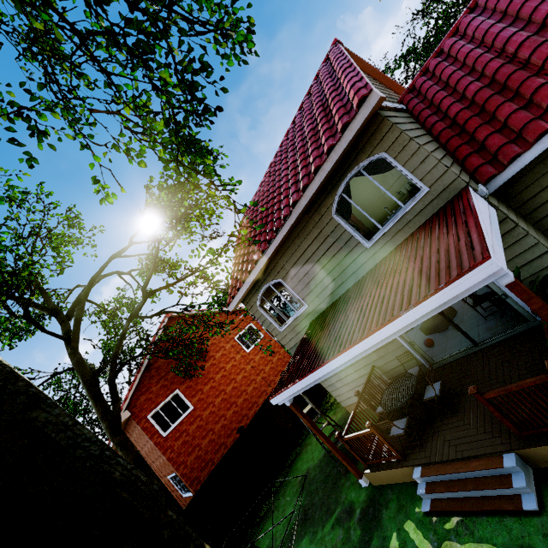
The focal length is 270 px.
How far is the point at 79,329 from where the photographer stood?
12555mm

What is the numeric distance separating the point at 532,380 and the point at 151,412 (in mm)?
15803

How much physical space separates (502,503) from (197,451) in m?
13.9

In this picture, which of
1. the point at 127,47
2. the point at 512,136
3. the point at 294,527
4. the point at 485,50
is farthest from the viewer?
the point at 294,527

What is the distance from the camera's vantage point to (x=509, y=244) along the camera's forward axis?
568 centimetres

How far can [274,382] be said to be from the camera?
61.7 feet

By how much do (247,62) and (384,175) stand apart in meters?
5.71

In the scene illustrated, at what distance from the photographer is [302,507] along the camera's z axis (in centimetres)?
833

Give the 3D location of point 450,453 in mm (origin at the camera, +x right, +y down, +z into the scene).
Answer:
(3353, 3401, 5195)

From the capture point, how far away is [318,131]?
24.9 feet

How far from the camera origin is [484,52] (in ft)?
21.7

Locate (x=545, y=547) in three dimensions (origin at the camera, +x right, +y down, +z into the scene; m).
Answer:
(3.47, 3.50, 3.51)

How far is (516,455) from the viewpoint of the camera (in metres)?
4.33

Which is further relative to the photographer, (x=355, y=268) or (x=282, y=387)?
(x=355, y=268)

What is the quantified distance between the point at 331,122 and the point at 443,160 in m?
2.76

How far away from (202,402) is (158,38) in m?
16.7

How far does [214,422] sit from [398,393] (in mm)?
12288

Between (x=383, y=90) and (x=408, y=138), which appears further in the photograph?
(x=383, y=90)

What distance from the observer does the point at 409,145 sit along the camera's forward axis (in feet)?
19.4

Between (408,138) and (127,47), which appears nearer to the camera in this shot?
(127,47)

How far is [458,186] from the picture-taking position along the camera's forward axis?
5.75 metres

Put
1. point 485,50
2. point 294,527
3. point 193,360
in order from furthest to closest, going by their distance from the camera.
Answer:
point 193,360 > point 294,527 > point 485,50

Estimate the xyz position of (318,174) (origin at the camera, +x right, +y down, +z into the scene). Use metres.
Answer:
(1.09, -2.47, 6.79)
